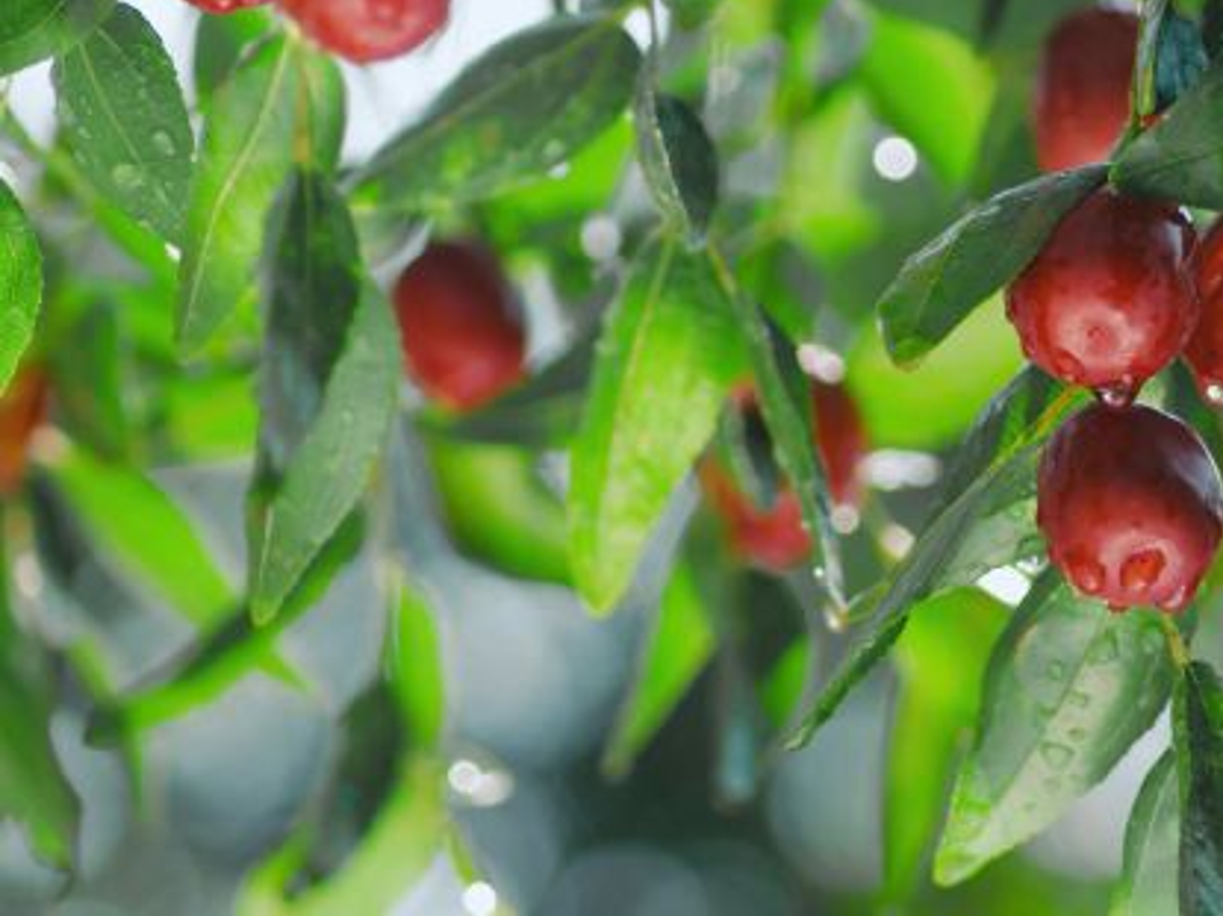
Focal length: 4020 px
The scene depth at the green leaf seen at (313, 384) is 45.3 centimetres.
The green leaf seen at (313, 384) and the cluster of jujube fruit seen at (1144, 322) are 9.4 centimetres apart.
